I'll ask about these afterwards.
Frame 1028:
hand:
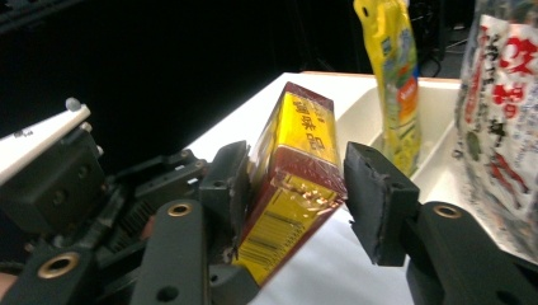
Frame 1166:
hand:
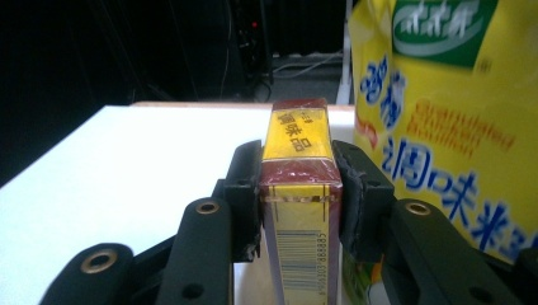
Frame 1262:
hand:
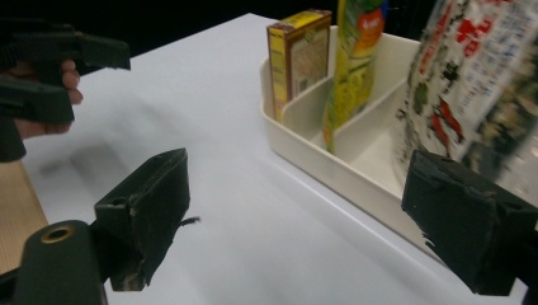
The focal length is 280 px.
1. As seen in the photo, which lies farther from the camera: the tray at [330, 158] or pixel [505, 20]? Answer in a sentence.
Between the tray at [330, 158] and pixel [505, 20], the greater distance from the camera belongs to the tray at [330, 158].
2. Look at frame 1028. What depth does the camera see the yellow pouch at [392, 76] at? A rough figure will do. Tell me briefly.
The yellow pouch at [392, 76] sits 213 millimetres from the camera.
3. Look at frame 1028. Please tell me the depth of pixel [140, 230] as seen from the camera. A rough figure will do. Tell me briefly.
Pixel [140, 230] is at a depth of 171 millimetres.
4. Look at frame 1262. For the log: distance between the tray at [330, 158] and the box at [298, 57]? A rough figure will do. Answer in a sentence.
Measured in 3D, the distance from the tray at [330, 158] to the box at [298, 57] is 91 millimetres.
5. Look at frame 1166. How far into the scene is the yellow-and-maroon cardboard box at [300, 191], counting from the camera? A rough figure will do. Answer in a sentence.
The distance from the camera to the yellow-and-maroon cardboard box at [300, 191] is 76 millimetres.
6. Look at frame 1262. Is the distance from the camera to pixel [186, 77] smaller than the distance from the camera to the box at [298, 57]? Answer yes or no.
No.
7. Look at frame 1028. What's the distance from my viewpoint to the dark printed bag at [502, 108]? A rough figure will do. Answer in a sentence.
The camera's distance to the dark printed bag at [502, 108] comes out to 186 millimetres.
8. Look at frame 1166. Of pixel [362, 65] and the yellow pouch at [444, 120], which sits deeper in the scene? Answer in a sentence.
Of pixel [362, 65] and the yellow pouch at [444, 120], the more remote from the camera is pixel [362, 65].
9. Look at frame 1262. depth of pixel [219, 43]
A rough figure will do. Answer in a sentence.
Relative to the camera, pixel [219, 43] sits at a depth of 520 millimetres.
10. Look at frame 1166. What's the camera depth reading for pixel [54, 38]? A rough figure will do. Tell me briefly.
Pixel [54, 38] appears at a camera distance of 1038 millimetres.
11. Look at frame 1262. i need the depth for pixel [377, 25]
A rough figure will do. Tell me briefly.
Pixel [377, 25] sits 222 millimetres from the camera.
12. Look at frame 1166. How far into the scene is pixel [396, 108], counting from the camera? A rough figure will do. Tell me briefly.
In camera coordinates, pixel [396, 108] has a depth of 97 millimetres.
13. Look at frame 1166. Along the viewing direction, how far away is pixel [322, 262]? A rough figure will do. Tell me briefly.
Pixel [322, 262] is at a depth of 89 millimetres.
